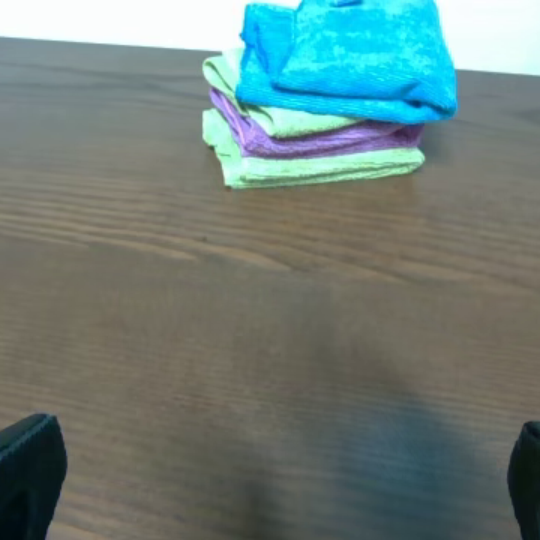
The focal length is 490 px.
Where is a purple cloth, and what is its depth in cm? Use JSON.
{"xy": [368, 135], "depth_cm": 36.0}
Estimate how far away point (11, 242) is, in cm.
33.0
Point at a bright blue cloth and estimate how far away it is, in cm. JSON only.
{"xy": [342, 59], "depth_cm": 32.7}
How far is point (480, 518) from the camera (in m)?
0.210
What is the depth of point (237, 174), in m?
0.365
